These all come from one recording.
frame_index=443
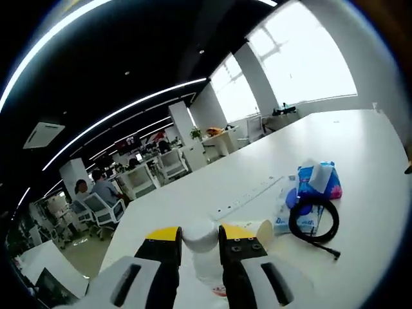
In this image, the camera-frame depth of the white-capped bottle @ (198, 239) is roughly nine centimetres.
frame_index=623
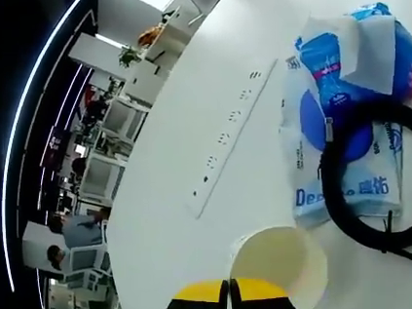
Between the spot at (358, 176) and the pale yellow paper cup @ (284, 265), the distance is ten centimetres.
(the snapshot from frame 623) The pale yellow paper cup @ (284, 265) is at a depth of eleven centimetres.
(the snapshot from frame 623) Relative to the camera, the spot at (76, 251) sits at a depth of one hundred seventy-two centimetres.
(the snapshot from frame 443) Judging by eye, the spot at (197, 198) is fifty-eight centimetres from the camera.
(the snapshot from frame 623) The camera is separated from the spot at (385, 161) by thirteen centimetres.
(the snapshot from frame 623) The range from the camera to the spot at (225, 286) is nine centimetres.
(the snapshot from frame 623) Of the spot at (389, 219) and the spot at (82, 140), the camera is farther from the spot at (82, 140).
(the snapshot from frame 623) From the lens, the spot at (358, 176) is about fourteen centimetres away.
